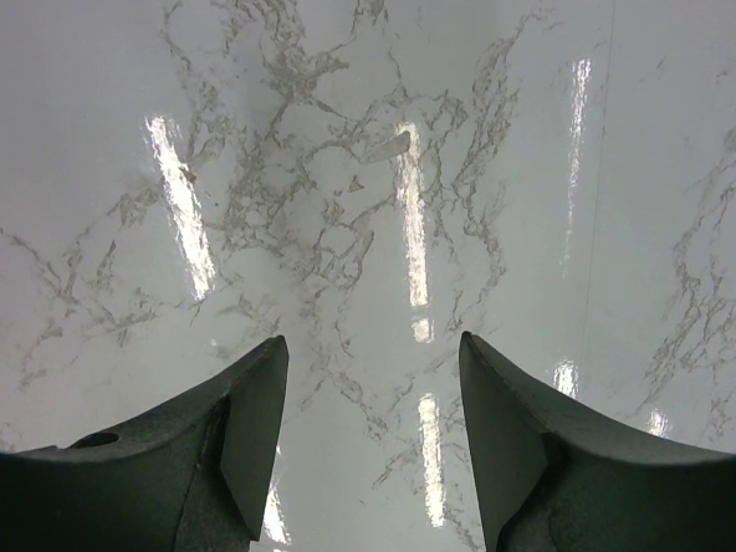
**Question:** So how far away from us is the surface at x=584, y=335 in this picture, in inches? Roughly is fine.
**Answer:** 12 in.

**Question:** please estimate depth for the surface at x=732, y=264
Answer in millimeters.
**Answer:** 293 mm.

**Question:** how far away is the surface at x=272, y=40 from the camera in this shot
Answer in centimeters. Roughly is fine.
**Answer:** 20 cm.

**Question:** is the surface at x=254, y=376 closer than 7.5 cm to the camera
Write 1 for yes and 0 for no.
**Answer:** 0

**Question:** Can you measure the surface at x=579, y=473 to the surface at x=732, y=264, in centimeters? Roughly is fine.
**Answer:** 31 cm.

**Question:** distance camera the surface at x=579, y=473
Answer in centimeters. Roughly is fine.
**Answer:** 6 cm.

